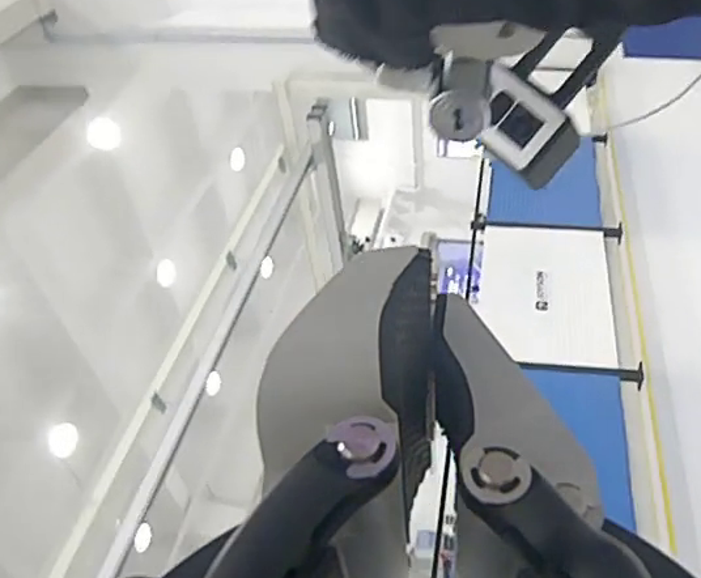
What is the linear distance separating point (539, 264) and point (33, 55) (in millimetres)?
4860

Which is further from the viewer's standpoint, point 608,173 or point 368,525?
point 608,173

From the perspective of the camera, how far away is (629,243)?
4220 mm

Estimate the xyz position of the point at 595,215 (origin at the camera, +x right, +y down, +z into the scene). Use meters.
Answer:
(1.862, -0.567, 4.587)

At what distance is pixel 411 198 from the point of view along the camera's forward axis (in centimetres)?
679.2

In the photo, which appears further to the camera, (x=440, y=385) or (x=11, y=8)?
(x=11, y=8)

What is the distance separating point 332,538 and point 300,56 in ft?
20.166

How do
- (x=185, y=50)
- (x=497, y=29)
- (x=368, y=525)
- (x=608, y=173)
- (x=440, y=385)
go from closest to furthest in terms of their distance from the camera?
(x=368, y=525), (x=440, y=385), (x=497, y=29), (x=608, y=173), (x=185, y=50)

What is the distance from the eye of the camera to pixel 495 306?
4.173 meters

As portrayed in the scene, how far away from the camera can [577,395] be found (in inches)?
142.90

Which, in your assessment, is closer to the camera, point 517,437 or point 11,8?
point 517,437

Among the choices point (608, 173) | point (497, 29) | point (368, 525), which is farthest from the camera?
point (608, 173)

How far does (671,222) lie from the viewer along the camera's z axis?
3328 millimetres

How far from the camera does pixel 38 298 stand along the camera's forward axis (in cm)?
450.1

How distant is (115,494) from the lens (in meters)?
4.908

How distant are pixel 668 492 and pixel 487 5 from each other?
335.4 cm

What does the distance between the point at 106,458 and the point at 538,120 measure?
5353mm

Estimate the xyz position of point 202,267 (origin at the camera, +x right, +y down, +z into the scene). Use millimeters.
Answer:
(-1367, -197, 6035)

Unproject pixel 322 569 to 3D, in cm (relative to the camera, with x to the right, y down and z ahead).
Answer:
(-0.4, 3.7, 8.2)

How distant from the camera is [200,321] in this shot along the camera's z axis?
575.8cm

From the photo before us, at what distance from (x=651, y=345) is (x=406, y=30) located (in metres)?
3.761

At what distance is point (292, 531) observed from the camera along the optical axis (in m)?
0.080

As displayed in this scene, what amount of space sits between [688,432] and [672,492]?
14.11 inches
